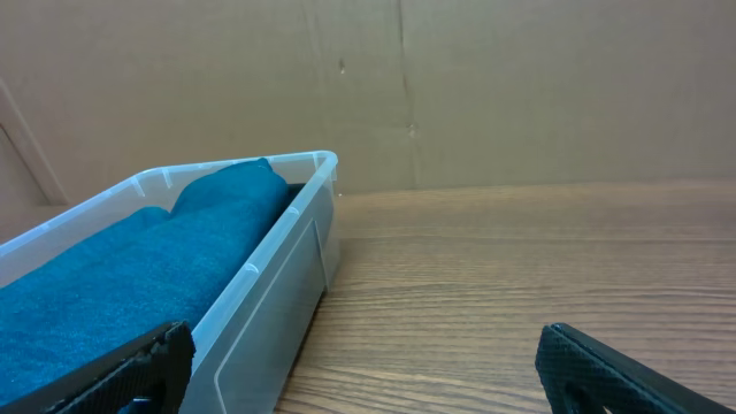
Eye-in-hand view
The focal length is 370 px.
Q1. The spot at (606, 170) — depth in inches? Digits only.
A1. 22.6

Q2. Checking: how far is the spot at (221, 281) from my camera right now in inches? Digits only.
A2. 10.7

Q3. Let me know the depth of the spot at (464, 257). [inches] Digits only.
A3. 17.7

Q4. Which is the far one, the spot at (184, 228) or the spot at (430, 230)?
A4. spot at (430, 230)

